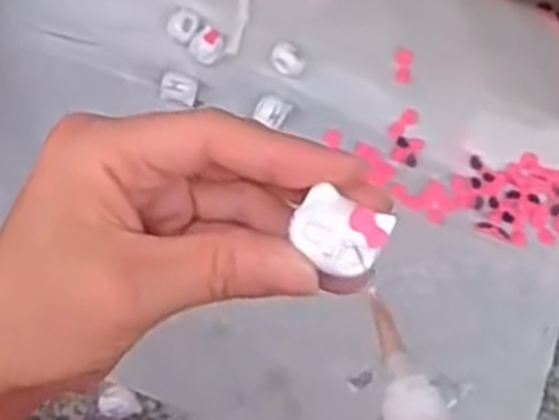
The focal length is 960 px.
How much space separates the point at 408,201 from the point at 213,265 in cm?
44.3

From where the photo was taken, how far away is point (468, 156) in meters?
0.69

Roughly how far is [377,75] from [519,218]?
0.468 feet

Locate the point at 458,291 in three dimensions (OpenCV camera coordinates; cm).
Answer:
(12.4, 5.7, 67.7)

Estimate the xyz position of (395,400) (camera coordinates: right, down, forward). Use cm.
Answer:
(2.9, 4.8, 24.4)

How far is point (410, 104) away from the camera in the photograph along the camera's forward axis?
2.283 feet

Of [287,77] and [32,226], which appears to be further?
[287,77]

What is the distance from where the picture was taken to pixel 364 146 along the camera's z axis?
69.5cm

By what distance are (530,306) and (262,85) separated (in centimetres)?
24.4

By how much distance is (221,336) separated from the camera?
68.1cm

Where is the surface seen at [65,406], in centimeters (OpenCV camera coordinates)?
(-14.8, 13.6, 66.0)

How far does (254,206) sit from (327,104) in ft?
1.36

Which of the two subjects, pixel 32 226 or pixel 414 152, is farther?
pixel 414 152

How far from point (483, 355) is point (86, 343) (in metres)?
0.46

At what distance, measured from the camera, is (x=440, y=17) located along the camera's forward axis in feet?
2.28

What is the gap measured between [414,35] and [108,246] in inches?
18.73

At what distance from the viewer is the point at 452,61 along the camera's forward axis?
693 millimetres

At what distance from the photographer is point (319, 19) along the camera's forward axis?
0.69 meters

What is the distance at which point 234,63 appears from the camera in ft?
2.29

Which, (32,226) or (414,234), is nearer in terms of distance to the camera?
(32,226)

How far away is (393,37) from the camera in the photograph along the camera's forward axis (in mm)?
694
